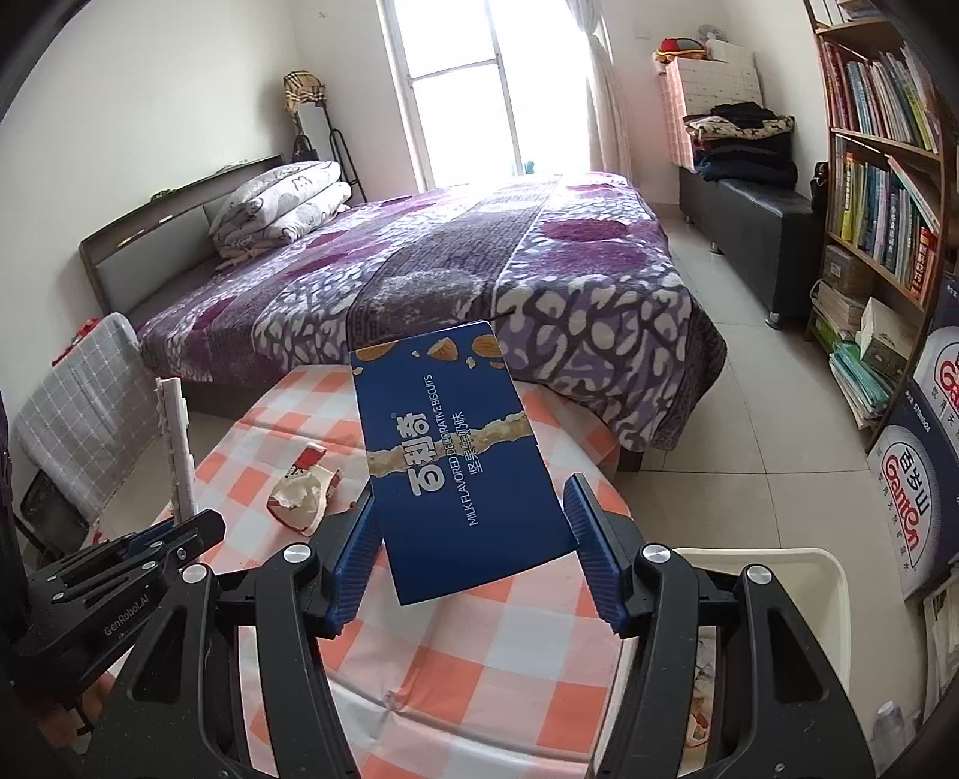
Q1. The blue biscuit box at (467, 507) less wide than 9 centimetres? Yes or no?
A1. yes

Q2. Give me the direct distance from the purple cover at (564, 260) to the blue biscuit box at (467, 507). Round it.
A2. around 0.54 metres

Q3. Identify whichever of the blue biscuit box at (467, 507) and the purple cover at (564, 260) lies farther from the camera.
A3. the purple cover

